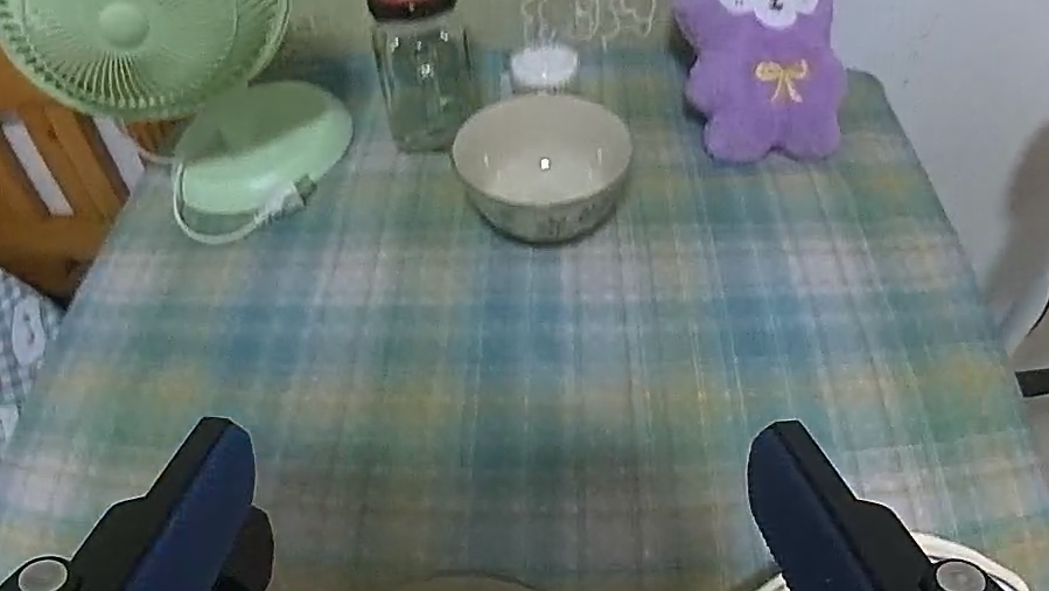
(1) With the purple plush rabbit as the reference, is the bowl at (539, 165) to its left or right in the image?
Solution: Left.
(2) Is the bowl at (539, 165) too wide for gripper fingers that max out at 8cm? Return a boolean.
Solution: True
